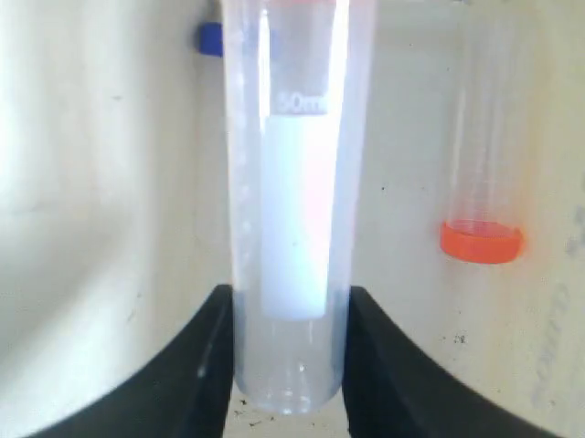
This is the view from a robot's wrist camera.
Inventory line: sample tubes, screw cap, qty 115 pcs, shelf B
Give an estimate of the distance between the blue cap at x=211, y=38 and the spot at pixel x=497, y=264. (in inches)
6.2 in
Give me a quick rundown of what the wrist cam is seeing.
A translucent tube is held upright in the middle of the view between two dark gripper fingers. Behind it, on a pale, slightly dirty surface, are another clear tube with an orange-red cap at its lower end and something with a blue cap, partly hidden. The image is bright and a bit washed out.
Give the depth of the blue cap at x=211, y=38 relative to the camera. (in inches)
7.4 in
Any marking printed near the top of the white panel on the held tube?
Yes, it reads "50ml"
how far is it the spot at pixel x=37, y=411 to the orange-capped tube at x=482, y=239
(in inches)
7.0 in
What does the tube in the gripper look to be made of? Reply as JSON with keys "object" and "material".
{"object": "tube in gripper", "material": "translucent plastic"}
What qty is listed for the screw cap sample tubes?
115 pcs
